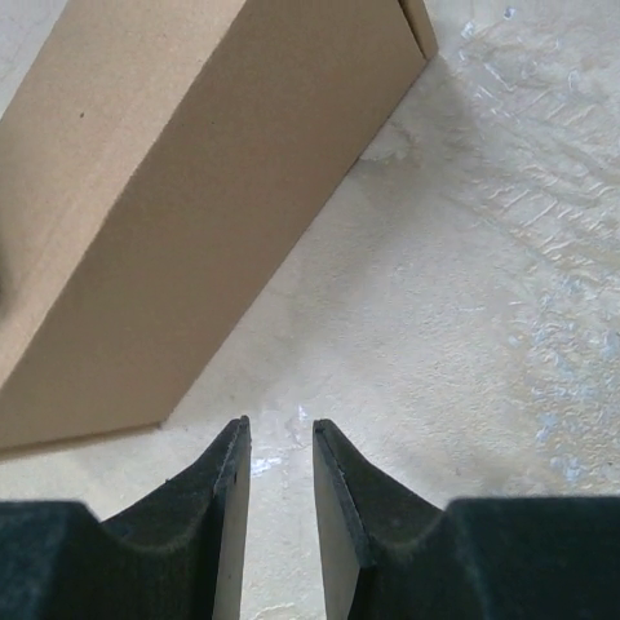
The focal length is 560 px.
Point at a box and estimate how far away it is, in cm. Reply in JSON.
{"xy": [196, 113], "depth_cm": 13.3}
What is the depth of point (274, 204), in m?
0.185
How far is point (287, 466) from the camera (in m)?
0.212
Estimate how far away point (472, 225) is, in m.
0.188
